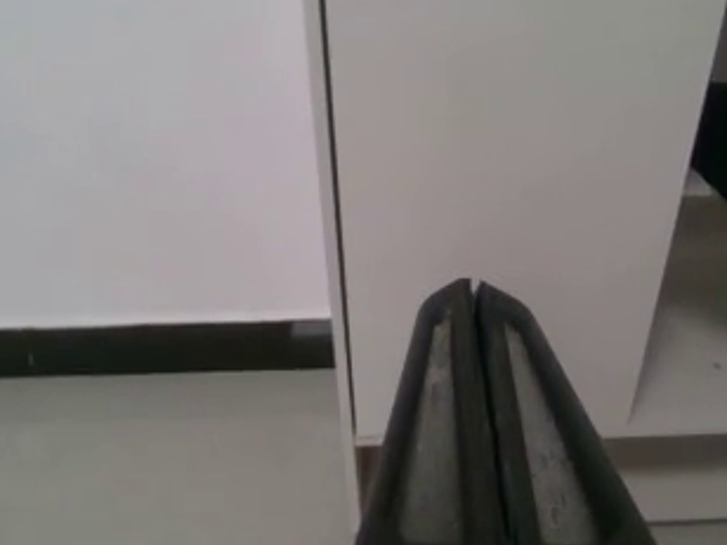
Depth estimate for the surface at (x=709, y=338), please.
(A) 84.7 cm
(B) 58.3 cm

A

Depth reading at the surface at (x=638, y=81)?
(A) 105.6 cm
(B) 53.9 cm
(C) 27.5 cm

B

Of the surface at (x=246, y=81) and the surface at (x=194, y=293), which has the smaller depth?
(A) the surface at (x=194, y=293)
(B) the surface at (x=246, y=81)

B

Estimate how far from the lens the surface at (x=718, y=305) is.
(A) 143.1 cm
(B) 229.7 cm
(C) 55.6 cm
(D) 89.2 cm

D

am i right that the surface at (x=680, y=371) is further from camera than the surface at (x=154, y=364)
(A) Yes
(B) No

B

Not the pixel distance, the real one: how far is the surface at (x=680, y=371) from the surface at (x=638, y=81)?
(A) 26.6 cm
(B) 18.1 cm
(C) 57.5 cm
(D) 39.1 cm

D

